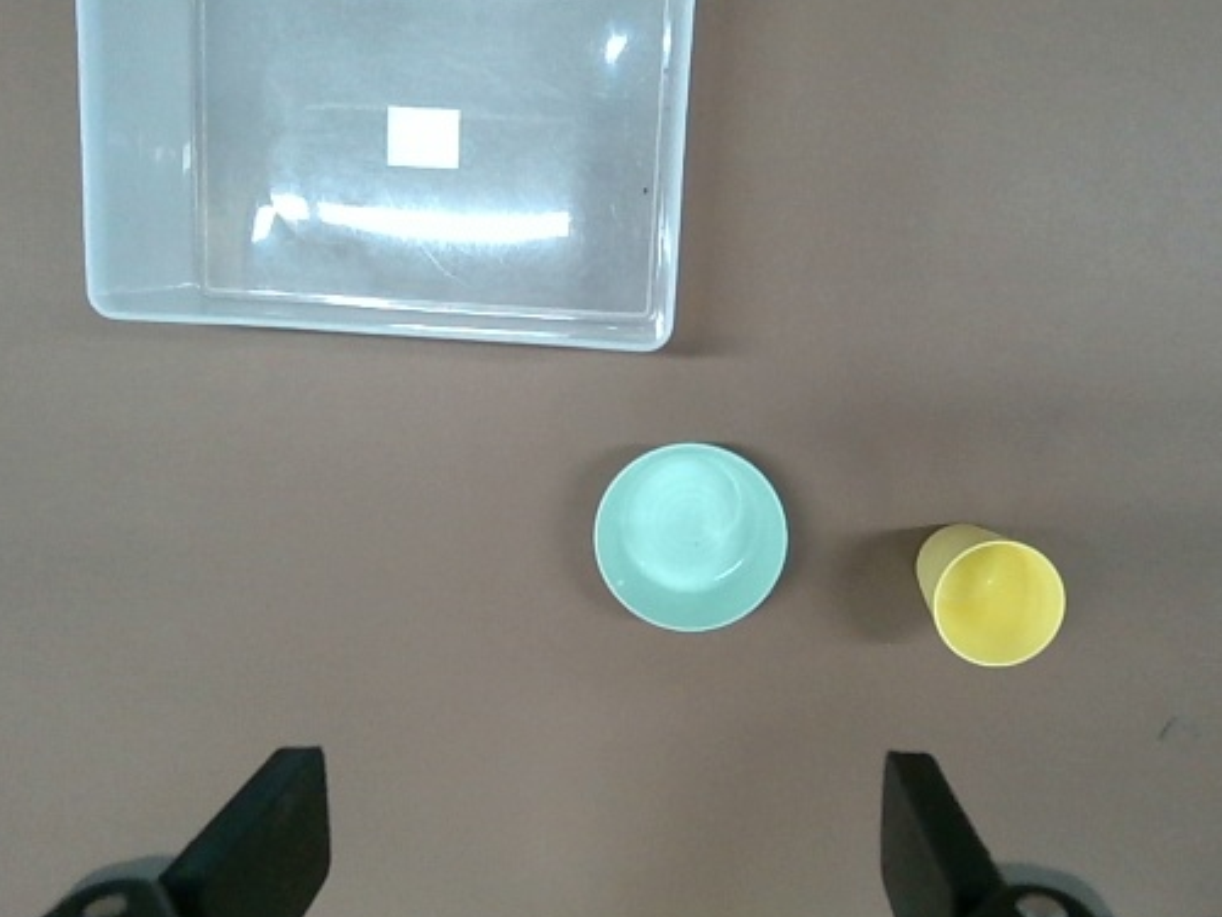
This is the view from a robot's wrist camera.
The real width of the mint-green bowl is roughly 4.9 inches.
The z-distance from the camera to the yellow cup is 23.9 inches.
